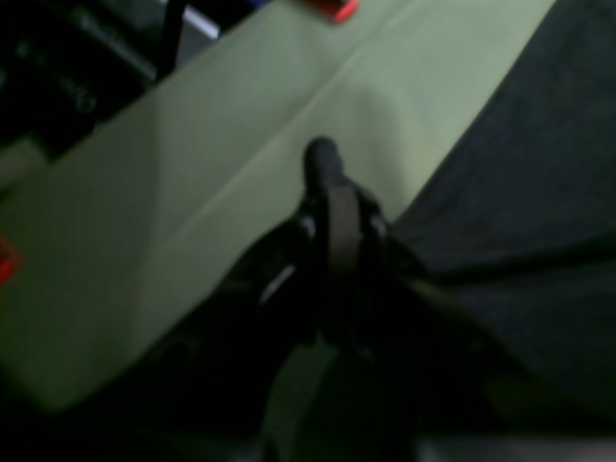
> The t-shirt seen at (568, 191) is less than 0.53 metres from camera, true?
yes
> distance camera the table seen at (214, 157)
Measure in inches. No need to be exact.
11 inches
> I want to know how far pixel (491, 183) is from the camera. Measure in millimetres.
282 millimetres
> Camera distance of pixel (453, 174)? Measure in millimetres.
285 millimetres
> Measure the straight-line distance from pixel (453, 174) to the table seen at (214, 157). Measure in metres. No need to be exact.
0.18 metres
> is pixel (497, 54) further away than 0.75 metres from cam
no
